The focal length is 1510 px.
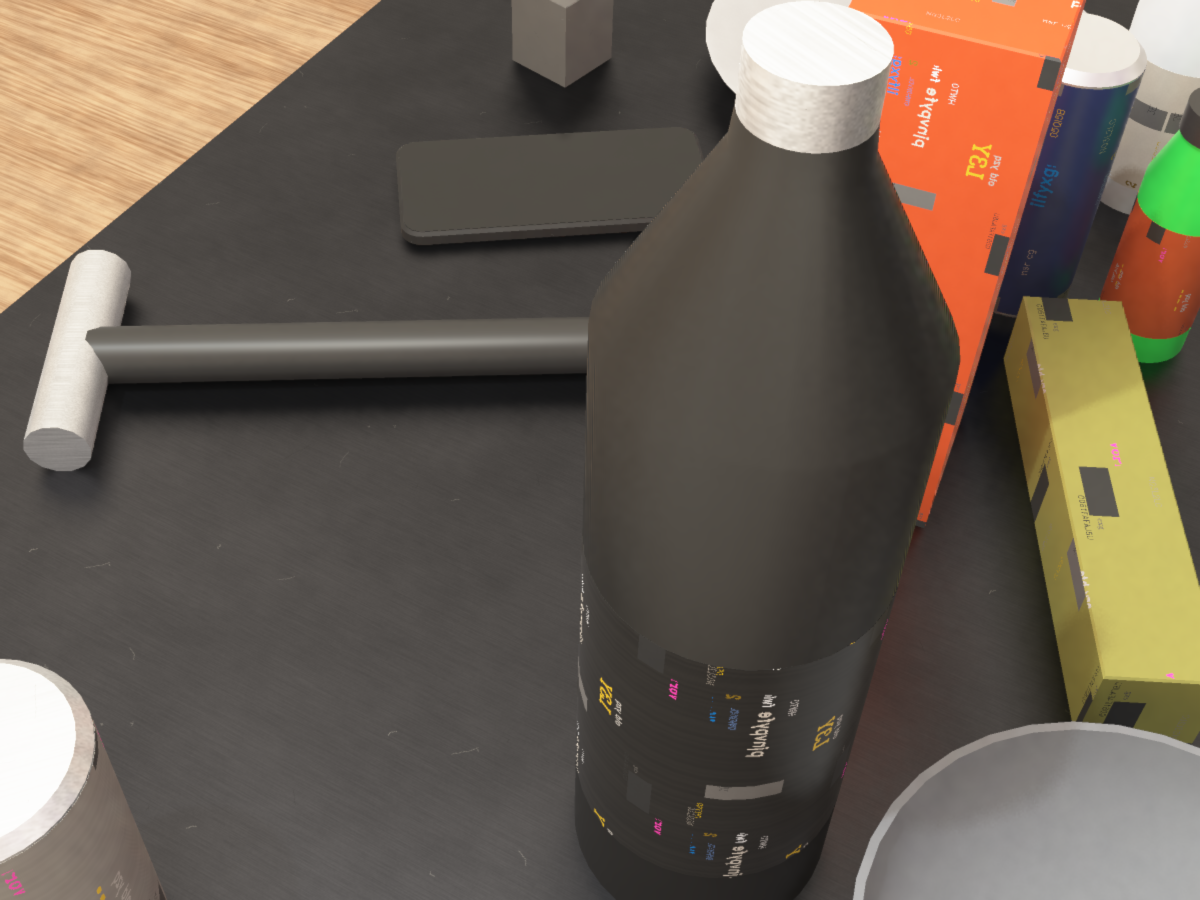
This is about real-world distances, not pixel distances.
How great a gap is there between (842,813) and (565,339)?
23.8cm

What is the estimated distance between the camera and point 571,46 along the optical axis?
2.648 ft

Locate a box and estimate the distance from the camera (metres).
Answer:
[1105,519], 0.574 metres

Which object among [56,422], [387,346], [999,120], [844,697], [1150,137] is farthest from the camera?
[1150,137]

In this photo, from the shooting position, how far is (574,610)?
588mm

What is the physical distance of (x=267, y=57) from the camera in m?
2.43

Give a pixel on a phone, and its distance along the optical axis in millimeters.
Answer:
[540, 184], 752 millimeters

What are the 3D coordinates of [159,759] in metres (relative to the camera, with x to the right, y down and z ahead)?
(-0.157, 0.110, 0.539)

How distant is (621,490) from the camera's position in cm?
36.1

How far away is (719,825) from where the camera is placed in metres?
0.45

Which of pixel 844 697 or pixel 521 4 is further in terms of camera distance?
pixel 521 4

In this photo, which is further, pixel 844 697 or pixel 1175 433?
pixel 1175 433

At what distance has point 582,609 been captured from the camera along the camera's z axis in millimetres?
428

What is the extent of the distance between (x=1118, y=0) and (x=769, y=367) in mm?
685

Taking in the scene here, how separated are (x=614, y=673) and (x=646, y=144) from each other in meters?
0.42

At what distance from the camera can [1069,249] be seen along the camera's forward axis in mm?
676

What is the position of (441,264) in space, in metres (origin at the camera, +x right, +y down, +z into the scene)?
(-0.076, -0.089, 0.722)

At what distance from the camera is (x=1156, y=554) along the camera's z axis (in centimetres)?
56.3

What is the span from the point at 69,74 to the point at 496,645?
208.3 centimetres
